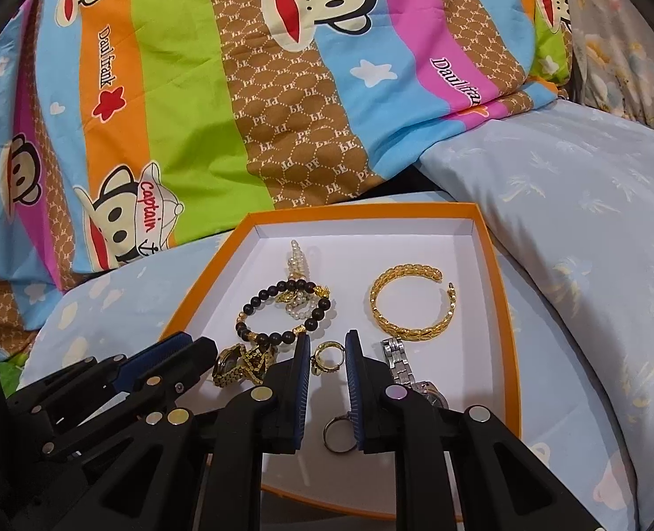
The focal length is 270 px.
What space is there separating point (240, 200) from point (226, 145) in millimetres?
85

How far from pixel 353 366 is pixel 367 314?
83 millimetres

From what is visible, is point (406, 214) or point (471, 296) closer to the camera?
point (471, 296)

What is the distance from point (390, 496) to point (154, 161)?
0.459m

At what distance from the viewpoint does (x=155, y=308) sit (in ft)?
0.747

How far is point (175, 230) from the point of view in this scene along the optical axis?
0.349m

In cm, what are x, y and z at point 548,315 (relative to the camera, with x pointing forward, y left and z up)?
(13.4, -14.5, -3.1)

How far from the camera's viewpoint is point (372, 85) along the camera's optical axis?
12.61 inches

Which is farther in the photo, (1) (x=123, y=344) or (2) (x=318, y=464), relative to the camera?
(1) (x=123, y=344)

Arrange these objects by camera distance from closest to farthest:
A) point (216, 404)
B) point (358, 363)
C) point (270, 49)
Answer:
point (358, 363), point (216, 404), point (270, 49)

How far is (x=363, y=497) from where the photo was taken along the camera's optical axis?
93 mm

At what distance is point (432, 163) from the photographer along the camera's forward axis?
260mm

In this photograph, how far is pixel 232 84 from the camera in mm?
314

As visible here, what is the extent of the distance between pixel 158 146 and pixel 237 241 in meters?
0.248

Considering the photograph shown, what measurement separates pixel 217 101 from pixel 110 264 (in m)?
0.313

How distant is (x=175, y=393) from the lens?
0.325ft

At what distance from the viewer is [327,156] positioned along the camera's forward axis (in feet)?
0.955

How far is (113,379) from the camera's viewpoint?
0.318 feet

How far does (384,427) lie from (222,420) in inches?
1.81

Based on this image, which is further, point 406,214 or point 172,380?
point 406,214

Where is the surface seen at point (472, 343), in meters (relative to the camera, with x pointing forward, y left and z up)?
(0.139, -0.086, -0.045)

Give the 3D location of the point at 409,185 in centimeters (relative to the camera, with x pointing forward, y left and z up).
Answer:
(30.7, -9.8, 9.6)

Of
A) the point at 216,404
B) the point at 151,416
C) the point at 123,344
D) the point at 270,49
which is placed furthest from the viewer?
the point at 270,49
